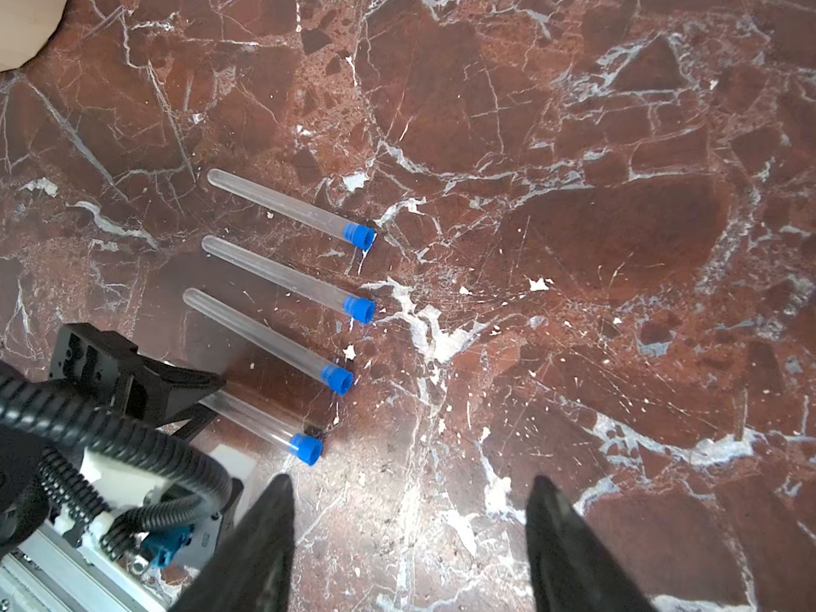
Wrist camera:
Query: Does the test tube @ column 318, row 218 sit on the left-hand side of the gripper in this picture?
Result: Yes
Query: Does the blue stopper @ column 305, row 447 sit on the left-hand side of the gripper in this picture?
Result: Yes
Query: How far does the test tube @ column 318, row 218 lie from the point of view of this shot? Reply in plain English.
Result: 318 millimetres or so.
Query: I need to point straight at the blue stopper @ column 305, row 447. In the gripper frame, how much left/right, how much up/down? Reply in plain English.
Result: The gripper should go 74 millimetres left and 153 millimetres down.
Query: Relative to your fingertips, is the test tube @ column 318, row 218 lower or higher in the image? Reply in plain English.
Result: In the image, the test tube @ column 318, row 218 appears higher than the fingertips.
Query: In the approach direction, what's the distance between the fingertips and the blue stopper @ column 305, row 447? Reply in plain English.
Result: 142 millimetres more.
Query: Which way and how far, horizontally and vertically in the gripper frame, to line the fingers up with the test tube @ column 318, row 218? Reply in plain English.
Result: The alignment correction needed for the test tube @ column 318, row 218 in the gripper frame is 72 millimetres left and 27 millimetres down.
